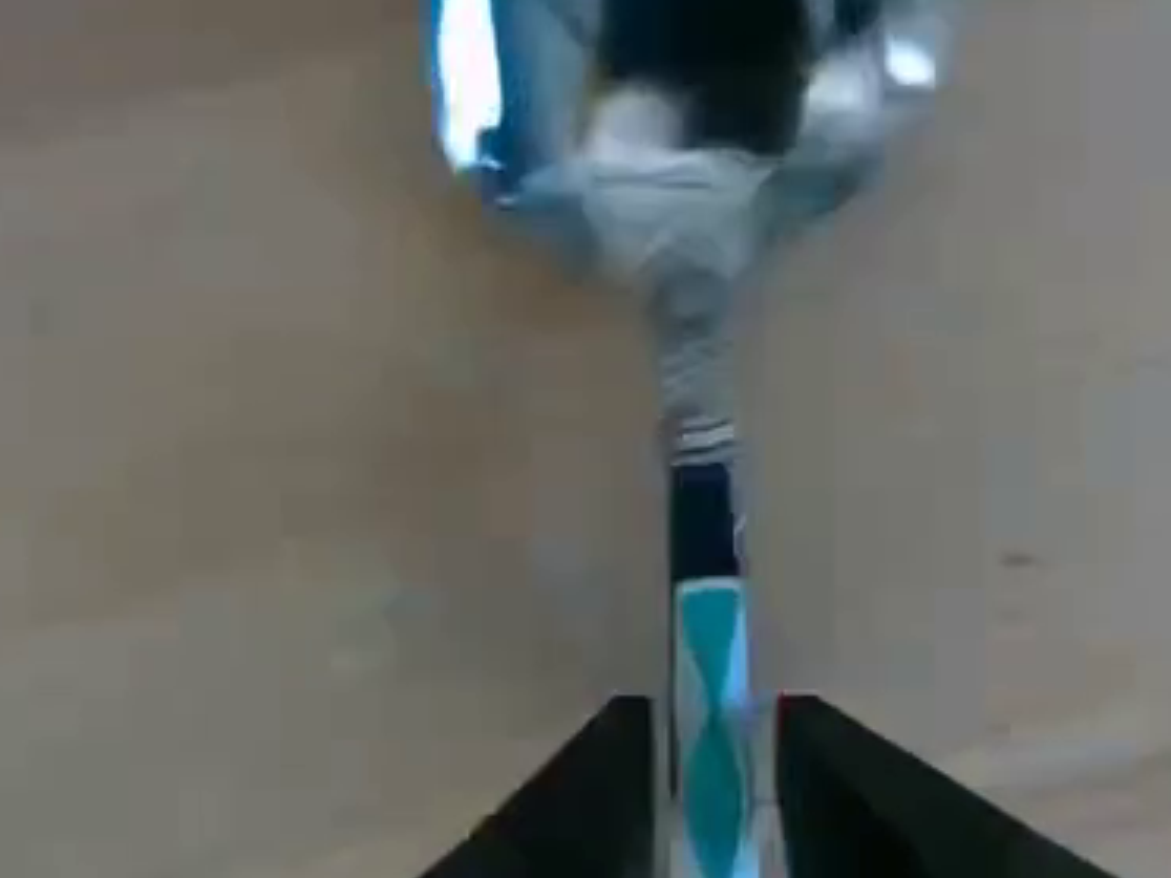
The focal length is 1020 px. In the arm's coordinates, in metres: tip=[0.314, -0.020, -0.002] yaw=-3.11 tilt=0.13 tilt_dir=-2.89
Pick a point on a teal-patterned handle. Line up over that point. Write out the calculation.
Teal-patterned handle: pixel (706, 775)
Going straight down, the gripper lands at: (685, 739)
Error right in the picture ~ 0.000 m
Error up in the picture ~ 0.002 m
Picture right, in the arm's axes = (cos(yaw), sin(yaw)) = (cos(-3.11), sin(-3.11)) = (-1.000, -0.032)
Picture up, in the arm's axes = (-sin(yaw), cos(yaw)) = (0.032, -1.000)
Move = error right * picture right + error up * picture up = 0.000 * (-1.000, -0.032) + 0.002 * (0.032, -1.000) = (0.000, -0.002) m
Target = tip + move = (0.314, -0.020) + (0.000, -0.002) = (0.314, -0.022) m
Length of the move = sqrt(0.000**2 + (-0.002)**2) = 0.002 m
Lined up before moving (within 0.02 m)? 0.002 < 0.02, so yes
